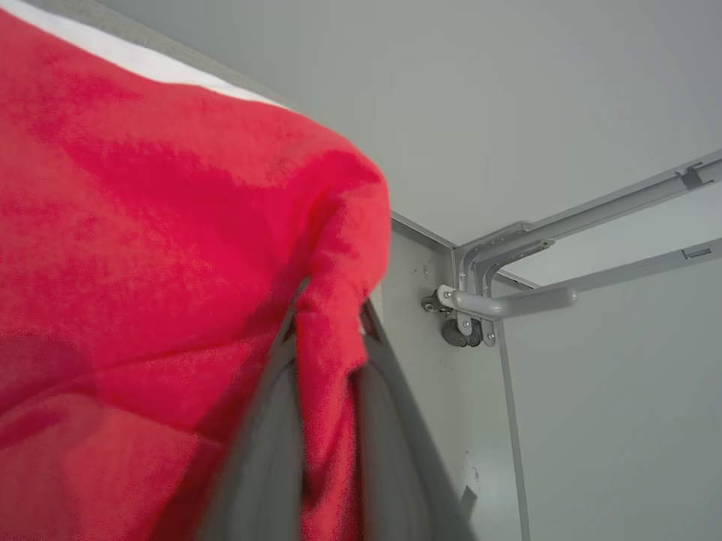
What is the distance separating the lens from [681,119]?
54.8cm

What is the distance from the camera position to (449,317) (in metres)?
0.873

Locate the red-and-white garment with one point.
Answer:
[81, 247]

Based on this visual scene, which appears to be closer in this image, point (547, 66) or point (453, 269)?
point (547, 66)

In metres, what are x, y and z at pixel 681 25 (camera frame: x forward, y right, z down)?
(0.425, 0.372, -0.285)

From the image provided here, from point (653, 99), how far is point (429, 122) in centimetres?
30.6

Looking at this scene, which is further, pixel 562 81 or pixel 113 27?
pixel 562 81

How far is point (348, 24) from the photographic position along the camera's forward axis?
0.427 m

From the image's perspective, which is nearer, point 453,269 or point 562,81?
point 562,81

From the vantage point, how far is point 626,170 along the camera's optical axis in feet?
2.139

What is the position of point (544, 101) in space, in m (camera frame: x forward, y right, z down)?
(0.531, 0.259, -0.240)

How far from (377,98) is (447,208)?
317mm

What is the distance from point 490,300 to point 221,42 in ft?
2.419

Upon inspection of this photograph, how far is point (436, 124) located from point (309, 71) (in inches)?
8.21

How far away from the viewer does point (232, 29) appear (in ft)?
1.405

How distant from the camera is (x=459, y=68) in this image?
483 millimetres

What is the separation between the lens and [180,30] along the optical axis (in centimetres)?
42.4

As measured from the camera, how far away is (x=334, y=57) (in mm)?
465
